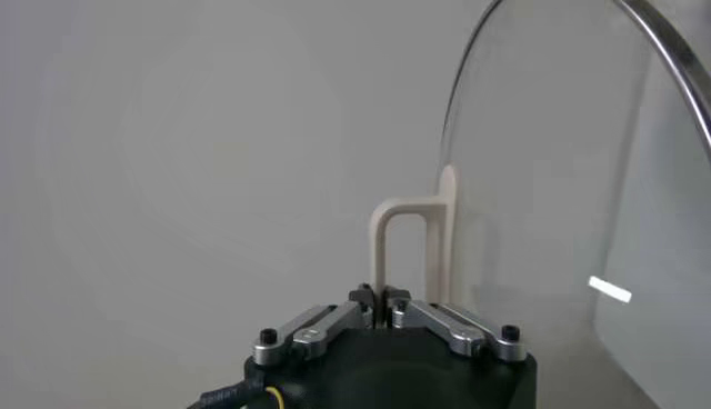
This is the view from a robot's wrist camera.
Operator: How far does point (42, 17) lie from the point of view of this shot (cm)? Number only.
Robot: 52
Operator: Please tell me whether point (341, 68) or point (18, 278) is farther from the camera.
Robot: point (18, 278)
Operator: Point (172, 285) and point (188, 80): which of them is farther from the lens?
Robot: point (172, 285)
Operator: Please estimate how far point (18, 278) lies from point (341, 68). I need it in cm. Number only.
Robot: 66
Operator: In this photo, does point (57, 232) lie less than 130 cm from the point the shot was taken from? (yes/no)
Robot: Yes
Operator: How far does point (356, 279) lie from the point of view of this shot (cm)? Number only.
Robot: 59
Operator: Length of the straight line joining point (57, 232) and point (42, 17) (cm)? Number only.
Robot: 33
